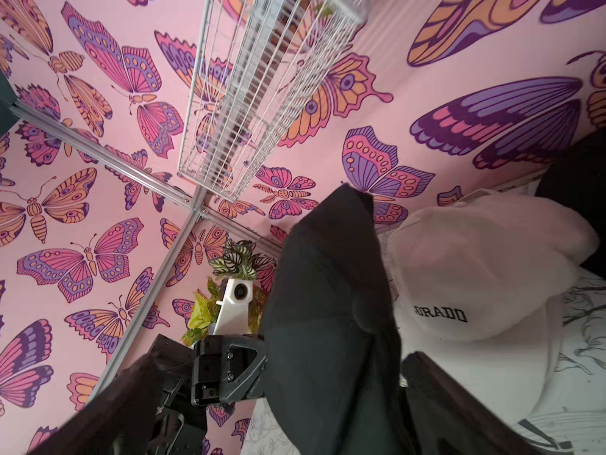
**closest to cam between the surface at (400, 146) and the surface at (401, 190)?
A) the surface at (400, 146)
B) the surface at (401, 190)**
A

**What's the z-distance of the surface at (175, 101) from the camera?
A) 134.6cm
B) 48.8cm
C) 96.0cm
D) 68.4cm**
B

**Depth estimate for the surface at (364, 330), please.
A) 6.0cm
B) 4.1cm
C) 13.4cm
D) 9.0cm**
C

